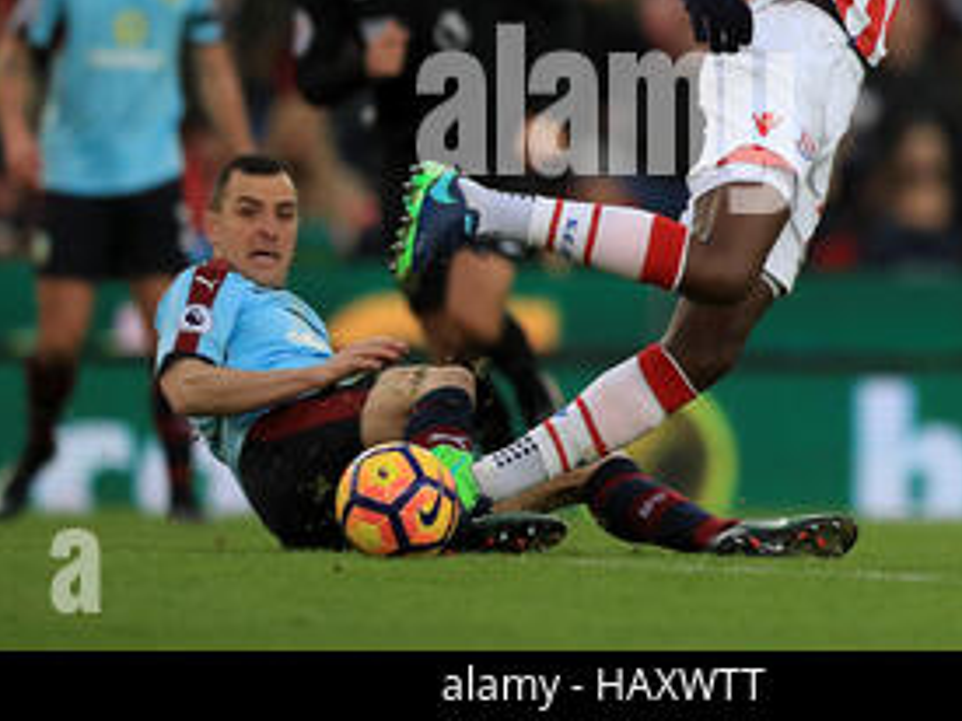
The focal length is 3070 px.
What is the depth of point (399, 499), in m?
7.64
